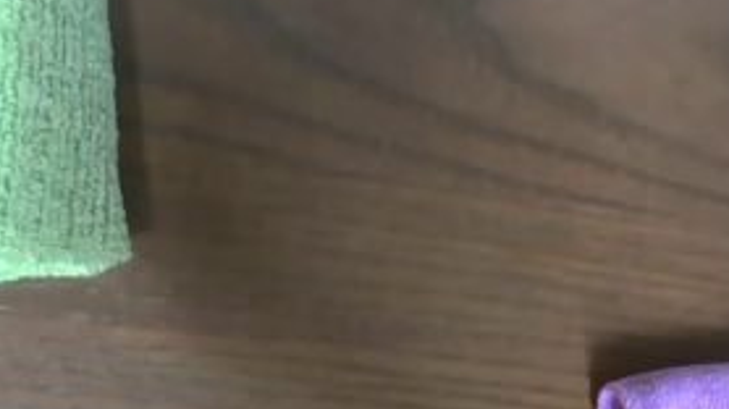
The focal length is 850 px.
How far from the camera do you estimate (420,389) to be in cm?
25.1

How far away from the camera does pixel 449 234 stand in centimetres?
26.3

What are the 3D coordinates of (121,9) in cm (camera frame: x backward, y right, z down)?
(-25.1, -7.0, -5.6)

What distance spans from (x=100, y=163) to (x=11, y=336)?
5.6cm

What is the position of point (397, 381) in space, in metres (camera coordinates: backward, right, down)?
(-0.249, 0.010, 0.053)

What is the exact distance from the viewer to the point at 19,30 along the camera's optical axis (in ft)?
0.686

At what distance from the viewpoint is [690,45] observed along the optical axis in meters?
0.300

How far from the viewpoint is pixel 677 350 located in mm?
276

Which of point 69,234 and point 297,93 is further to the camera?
point 297,93

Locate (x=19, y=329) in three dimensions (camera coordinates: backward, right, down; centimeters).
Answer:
(-22.5, -9.3, 3.4)

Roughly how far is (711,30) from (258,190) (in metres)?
0.169

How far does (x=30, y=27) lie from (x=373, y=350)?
0.126 m

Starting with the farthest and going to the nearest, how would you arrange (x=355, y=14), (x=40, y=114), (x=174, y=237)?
(x=355, y=14) > (x=174, y=237) > (x=40, y=114)

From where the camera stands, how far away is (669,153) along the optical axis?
0.290 m

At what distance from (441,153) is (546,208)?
0.038 metres

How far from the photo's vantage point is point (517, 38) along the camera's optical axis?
11.15 inches

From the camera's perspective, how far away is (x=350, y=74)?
0.871 feet

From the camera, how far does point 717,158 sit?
0.294 metres

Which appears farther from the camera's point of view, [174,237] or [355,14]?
[355,14]

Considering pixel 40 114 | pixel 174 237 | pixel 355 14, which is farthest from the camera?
pixel 355 14

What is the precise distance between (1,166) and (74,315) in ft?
0.163

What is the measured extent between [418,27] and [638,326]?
0.387 ft

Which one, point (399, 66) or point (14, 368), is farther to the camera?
point (399, 66)
